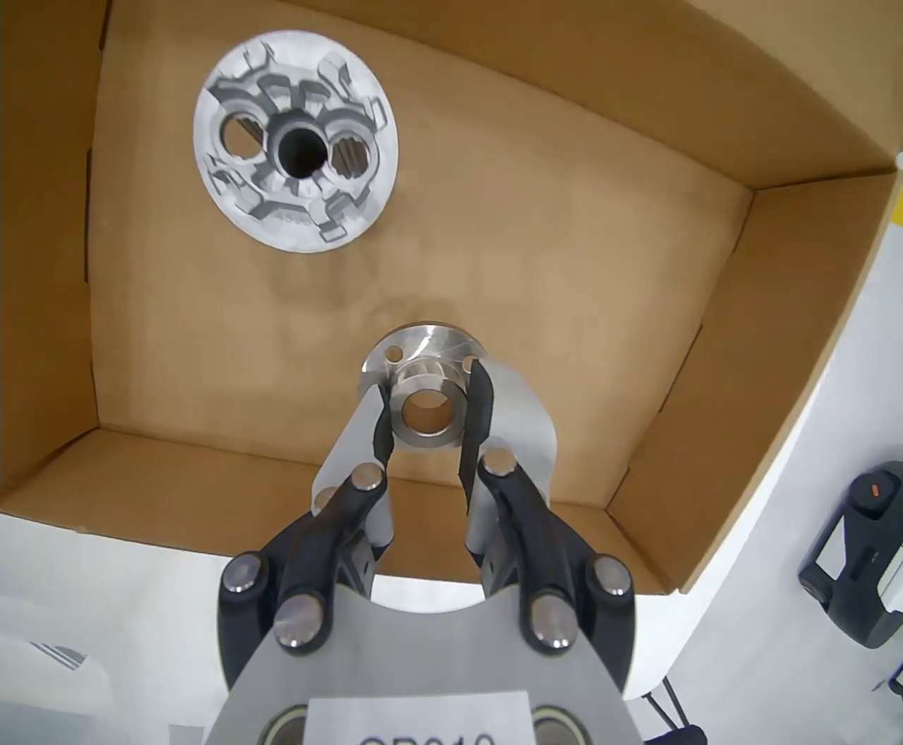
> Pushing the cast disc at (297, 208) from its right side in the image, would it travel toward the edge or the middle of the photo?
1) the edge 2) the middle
1)
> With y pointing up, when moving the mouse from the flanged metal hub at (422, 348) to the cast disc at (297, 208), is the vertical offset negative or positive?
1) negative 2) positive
2)
